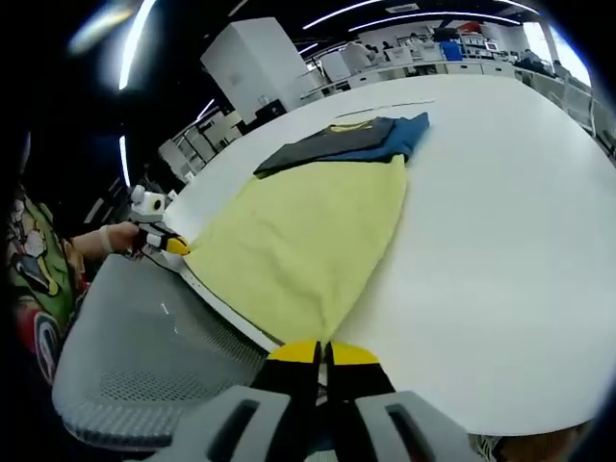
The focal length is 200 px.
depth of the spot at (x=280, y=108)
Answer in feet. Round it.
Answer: 7 ft
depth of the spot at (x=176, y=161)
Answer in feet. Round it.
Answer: 14 ft
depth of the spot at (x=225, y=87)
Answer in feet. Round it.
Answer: 7 ft
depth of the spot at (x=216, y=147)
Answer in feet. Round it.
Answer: 15 ft
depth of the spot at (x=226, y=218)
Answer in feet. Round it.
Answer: 1 ft
